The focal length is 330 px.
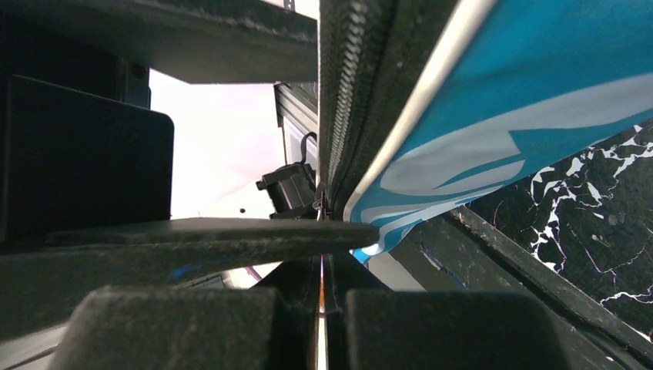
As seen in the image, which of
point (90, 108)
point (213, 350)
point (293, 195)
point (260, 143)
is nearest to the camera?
point (213, 350)

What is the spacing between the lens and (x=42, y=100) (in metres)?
0.084

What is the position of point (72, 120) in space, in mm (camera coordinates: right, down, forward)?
(-71, -19, 91)

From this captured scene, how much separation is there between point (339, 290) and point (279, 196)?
1.157ft

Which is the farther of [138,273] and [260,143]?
[260,143]

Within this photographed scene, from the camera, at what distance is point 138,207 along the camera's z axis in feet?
0.366

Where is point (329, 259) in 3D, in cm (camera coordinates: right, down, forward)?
(0.1, 2.1, 10.1)

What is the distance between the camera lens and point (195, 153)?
0.685 meters

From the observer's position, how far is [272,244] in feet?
0.255

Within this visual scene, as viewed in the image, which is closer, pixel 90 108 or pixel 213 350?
pixel 213 350

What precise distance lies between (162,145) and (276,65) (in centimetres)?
5.6

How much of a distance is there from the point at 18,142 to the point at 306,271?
0.255 feet

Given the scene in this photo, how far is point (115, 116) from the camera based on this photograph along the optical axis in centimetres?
10.3

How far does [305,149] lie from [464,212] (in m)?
0.358

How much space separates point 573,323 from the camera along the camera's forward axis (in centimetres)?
26.7

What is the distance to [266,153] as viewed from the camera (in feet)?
2.538

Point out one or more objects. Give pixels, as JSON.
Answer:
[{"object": "blue fabric", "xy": [524, 100]}]

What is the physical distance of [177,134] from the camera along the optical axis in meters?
0.646
